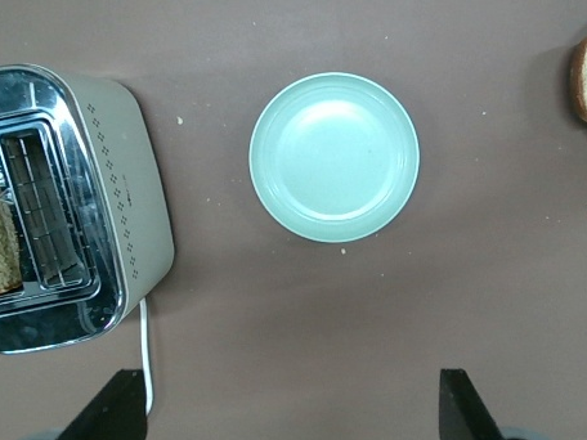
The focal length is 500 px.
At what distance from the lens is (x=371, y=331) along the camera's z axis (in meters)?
0.64

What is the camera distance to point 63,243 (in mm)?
451

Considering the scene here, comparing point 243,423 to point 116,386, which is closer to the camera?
point 116,386

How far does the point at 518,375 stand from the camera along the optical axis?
0.65 meters

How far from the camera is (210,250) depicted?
2.069ft

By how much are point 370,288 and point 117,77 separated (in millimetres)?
399

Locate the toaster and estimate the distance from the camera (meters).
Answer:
(122, 211), 0.474 meters

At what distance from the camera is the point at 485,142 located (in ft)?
1.94

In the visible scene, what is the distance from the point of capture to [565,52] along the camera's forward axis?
566mm

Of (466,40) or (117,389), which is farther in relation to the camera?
(466,40)

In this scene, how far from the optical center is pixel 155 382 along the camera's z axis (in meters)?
0.67

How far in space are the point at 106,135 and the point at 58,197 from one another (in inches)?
2.88

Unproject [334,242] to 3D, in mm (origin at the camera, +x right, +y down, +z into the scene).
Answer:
(50, 26, 604)

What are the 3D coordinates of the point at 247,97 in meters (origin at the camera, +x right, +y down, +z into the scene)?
(-0.054, -0.147, 0.591)

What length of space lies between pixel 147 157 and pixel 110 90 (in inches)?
3.38

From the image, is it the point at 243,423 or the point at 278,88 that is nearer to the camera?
the point at 278,88

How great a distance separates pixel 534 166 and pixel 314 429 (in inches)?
17.43

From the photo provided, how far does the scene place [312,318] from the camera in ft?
2.11
